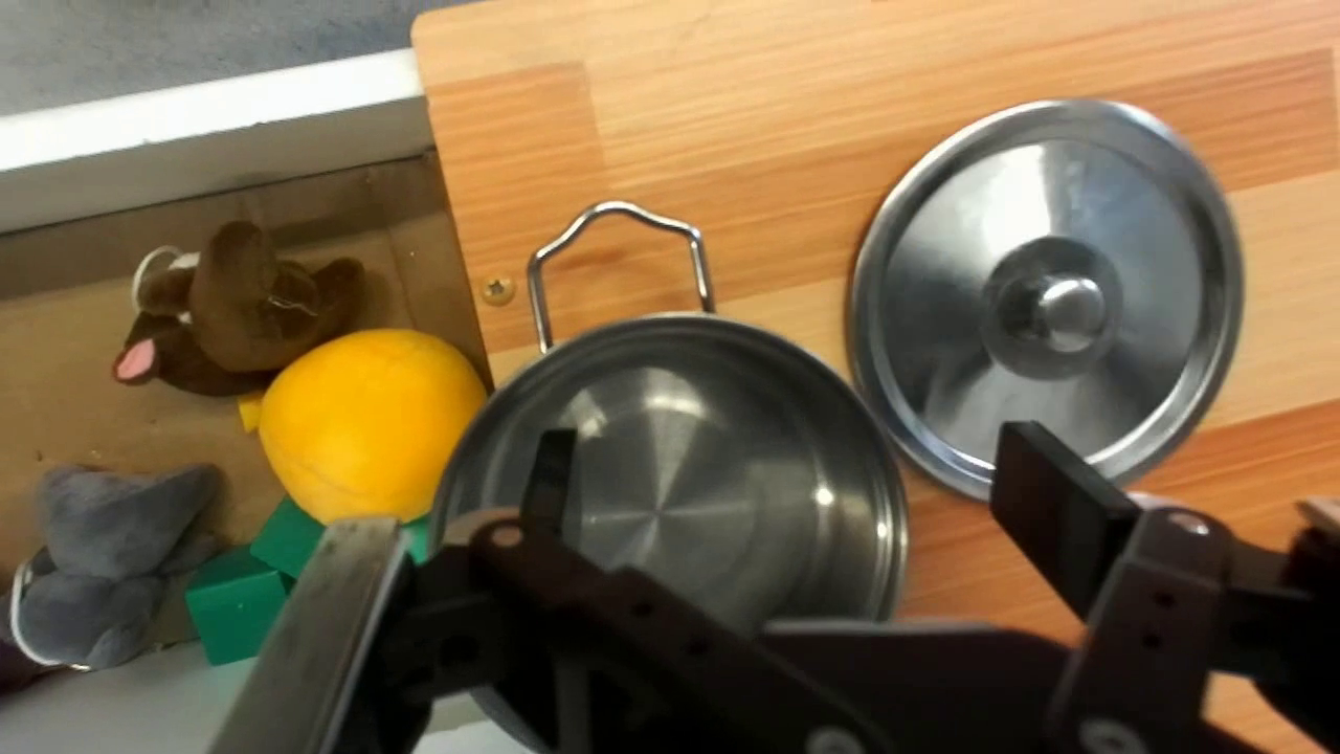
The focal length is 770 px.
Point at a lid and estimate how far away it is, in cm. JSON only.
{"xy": [1044, 312], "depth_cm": 20.4}
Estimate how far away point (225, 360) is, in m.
0.236
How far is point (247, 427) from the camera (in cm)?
27.3
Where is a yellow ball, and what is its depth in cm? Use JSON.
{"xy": [370, 404], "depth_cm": 22.8}
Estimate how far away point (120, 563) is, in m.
0.255
